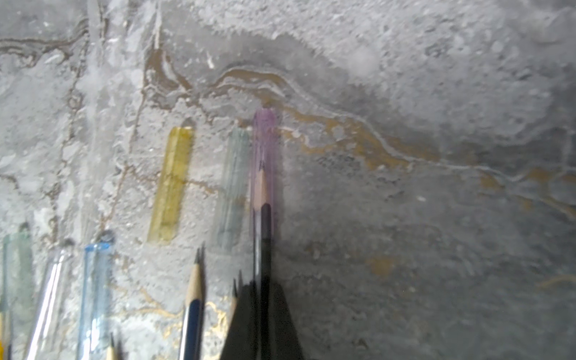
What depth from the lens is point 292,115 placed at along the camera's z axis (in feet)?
0.320

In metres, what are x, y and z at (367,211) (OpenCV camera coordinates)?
(0.029, 0.011, 0.094)

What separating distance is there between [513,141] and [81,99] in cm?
18.2

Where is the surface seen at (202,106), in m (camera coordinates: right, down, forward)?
(-0.038, -0.030, 0.102)

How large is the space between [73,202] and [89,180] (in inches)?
0.53

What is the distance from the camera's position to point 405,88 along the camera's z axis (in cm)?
9.3

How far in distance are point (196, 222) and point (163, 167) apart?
2.8cm

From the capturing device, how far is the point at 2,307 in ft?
0.372

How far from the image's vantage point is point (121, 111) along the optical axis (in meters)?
0.107

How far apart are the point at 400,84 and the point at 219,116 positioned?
73mm

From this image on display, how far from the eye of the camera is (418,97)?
0.093 meters

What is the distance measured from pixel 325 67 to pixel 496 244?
0.083 metres

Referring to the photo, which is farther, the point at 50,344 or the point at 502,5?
the point at 50,344

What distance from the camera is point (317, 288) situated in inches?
3.77

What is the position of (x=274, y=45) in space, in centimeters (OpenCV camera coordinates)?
(-0.6, -5.3, 9.9)

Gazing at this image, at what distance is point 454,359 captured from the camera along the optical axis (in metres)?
0.091

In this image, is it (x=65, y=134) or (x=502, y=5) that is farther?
(x=65, y=134)

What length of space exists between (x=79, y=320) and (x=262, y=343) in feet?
0.328

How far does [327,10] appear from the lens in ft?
0.317

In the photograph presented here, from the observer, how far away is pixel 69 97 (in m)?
0.111
